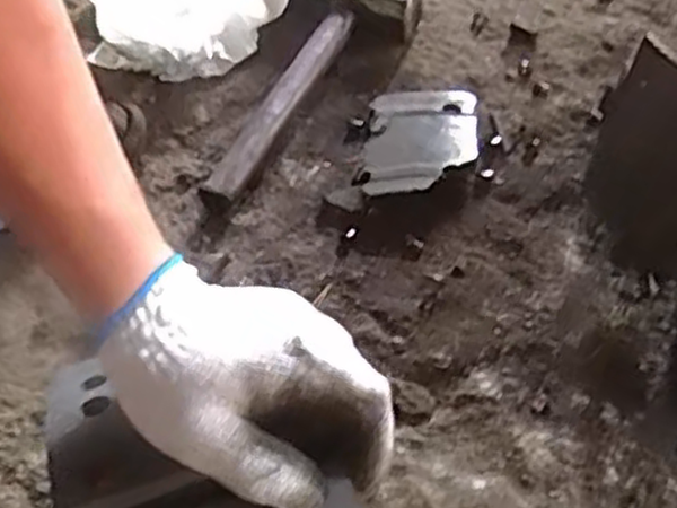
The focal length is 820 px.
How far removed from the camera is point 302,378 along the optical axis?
340mm

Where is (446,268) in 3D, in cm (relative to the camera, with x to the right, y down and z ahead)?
(8.7, 1.4, 65.6)

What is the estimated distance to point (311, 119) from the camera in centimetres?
77.7

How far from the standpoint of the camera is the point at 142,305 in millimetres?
358

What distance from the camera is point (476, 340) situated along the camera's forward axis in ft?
2.009

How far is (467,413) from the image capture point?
0.576 meters

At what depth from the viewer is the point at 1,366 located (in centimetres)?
60.9

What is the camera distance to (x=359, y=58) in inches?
32.45

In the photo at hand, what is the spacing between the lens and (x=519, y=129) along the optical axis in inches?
29.29

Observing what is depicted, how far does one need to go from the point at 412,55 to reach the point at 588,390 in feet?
1.293

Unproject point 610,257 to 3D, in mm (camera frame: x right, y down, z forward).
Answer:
(220, 6, 658)

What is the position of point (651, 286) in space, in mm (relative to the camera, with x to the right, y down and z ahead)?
(246, 27, 636)

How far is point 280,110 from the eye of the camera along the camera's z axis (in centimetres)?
75.7

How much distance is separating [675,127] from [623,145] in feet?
0.205
